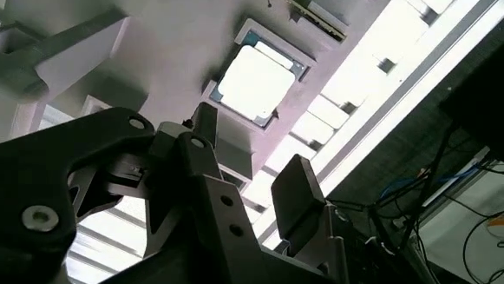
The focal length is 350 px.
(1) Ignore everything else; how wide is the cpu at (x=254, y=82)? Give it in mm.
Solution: 43 millimetres.
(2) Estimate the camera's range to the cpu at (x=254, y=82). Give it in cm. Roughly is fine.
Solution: 24 centimetres.
